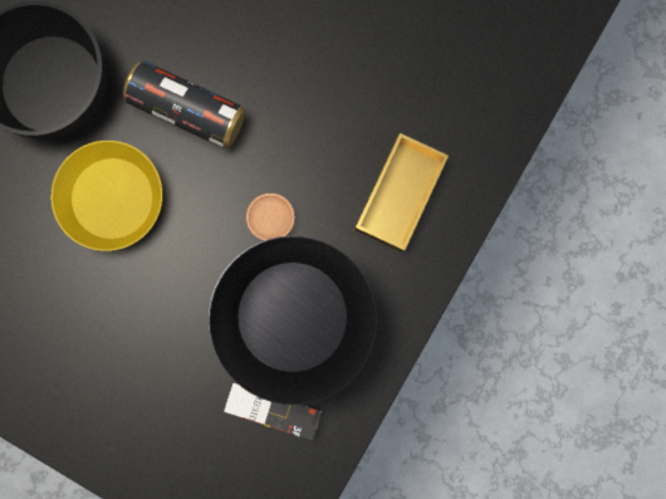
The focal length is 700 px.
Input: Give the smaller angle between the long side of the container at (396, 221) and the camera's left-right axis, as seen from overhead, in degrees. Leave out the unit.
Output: 65
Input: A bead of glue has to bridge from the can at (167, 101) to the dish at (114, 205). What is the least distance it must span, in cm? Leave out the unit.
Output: 4.3
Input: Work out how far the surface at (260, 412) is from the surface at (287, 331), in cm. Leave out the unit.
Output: 9.7
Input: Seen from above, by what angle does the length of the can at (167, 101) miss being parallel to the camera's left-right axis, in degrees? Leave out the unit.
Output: 25
